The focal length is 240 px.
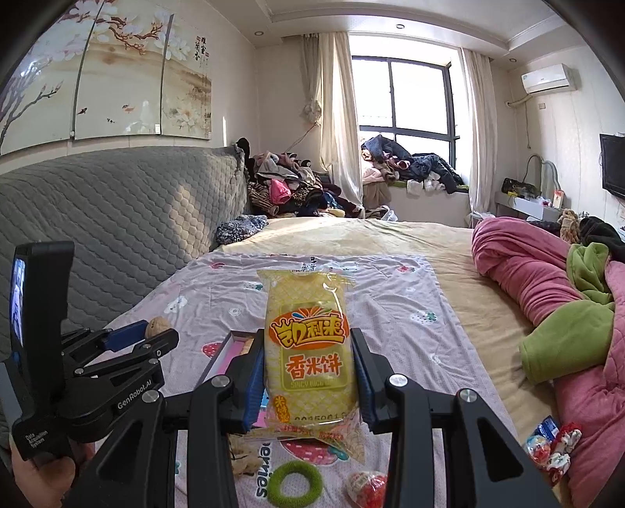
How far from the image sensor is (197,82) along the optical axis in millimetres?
1196

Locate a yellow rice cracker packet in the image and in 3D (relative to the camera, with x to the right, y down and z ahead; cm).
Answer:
[309,352], at (0.0, 3.4, 9.8)

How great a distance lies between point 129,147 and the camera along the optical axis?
2.719ft

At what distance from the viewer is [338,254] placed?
103.9cm

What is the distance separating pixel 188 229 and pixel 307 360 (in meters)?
1.181

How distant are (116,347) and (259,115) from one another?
300.6cm

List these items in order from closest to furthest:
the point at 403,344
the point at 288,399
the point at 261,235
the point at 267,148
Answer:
the point at 288,399 → the point at 403,344 → the point at 261,235 → the point at 267,148

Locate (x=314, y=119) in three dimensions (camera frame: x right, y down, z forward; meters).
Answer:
(0.045, -1.686, 2.244)

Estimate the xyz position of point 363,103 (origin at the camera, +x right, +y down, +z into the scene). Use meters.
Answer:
(0.757, -2.391, 2.709)

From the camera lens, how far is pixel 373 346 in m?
0.506

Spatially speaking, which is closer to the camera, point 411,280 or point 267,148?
point 411,280

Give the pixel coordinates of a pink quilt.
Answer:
(520,265)

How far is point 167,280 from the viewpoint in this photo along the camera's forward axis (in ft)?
2.592

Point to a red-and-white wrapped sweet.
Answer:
[367,487]

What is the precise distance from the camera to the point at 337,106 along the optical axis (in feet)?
6.917

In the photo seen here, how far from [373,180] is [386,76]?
5.984ft

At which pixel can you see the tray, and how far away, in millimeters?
(219, 356), 479 millimeters

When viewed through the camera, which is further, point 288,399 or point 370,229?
point 370,229

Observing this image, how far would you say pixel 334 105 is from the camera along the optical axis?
2102 mm

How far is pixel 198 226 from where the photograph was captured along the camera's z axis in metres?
1.162

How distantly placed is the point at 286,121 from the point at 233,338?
8.692 feet

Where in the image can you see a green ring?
(295, 483)
